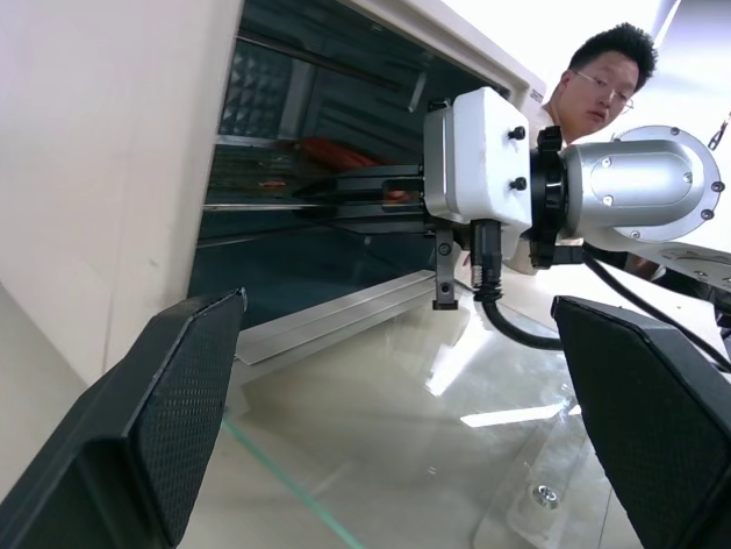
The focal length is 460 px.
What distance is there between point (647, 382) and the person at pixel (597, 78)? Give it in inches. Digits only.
42.1
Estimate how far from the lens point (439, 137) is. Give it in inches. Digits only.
7.9
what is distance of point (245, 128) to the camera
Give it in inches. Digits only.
16.4
